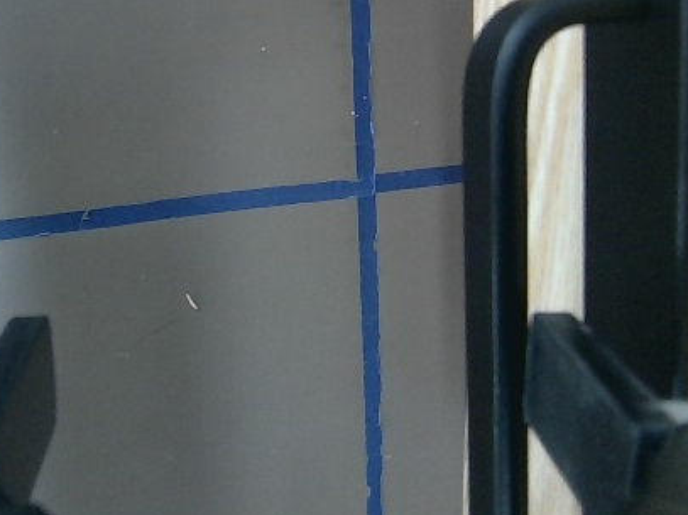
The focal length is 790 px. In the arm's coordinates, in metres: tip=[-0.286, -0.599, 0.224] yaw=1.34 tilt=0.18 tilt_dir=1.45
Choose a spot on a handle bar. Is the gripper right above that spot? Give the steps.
Handle bar: pixel (497, 250)
Spot straight below the gripper: (183, 142)
Offset right in the picture ~ 0.033 m
Offset up in the picture ~ 0.023 m (measured parallel to the ground, though from here the point appears below the landing spot)
Picture right, in the arm's axes = (cos(yaw), sin(yaw)) = (cos(1.34), sin(1.34)) = (0.229, 0.973)
Picture up, in the arm's axes = (-sin(yaw), cos(yaw)) = (-0.973, 0.229)
Move = offset right * picture right + offset up * picture up = 0.033 * (0.229, 0.973) + 0.023 * (-0.973, 0.229) = (-0.015, 0.037) m
Target = tip + move = (-0.286, -0.599) + (-0.015, 0.037) = (-0.301, -0.562) m
Length of the move = sqrt((-0.015)**2 + 0.037**2) = 0.040 m
Lined up (within 0.02 m)? 0.040 >= 0.02, so no
